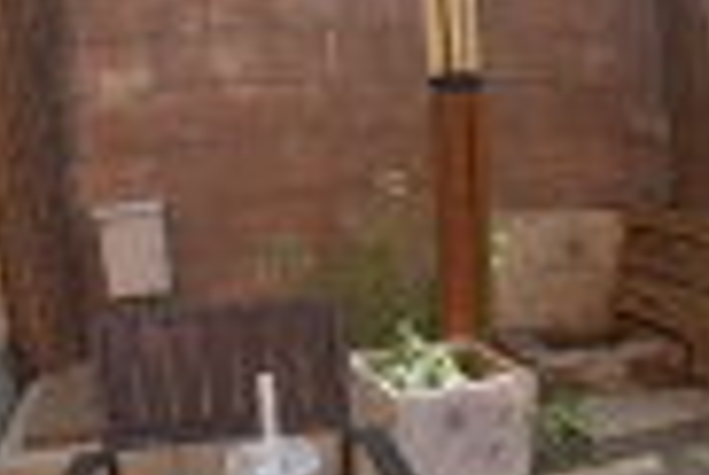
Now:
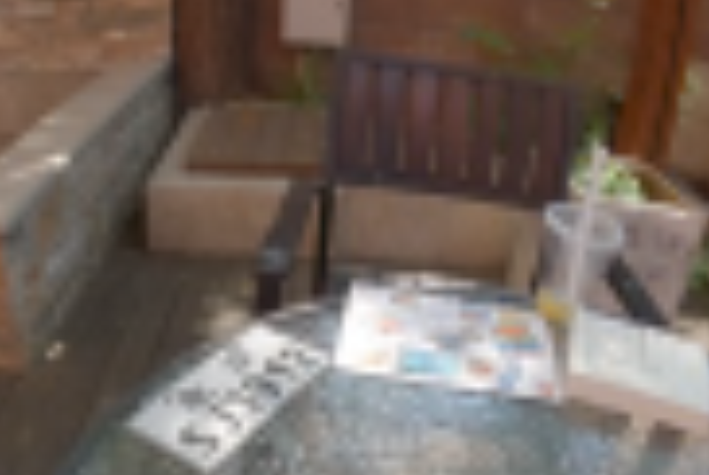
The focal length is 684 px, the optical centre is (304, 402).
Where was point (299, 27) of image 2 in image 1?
[121, 282]
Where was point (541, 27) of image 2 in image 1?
[357, 227]
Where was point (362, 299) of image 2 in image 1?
out of view
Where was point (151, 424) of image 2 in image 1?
out of view
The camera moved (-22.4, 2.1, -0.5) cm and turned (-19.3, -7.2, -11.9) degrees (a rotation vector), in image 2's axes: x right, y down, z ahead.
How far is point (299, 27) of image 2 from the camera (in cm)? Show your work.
Match in image 1: (121, 282)
Lens distortion: too large to triangulate
Estimated depth ≈ 286.3 cm
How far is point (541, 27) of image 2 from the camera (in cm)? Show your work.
Match in image 1: (357, 227)
Lens distortion: too large to triangulate
Estimated depth ≈ 294.5 cm
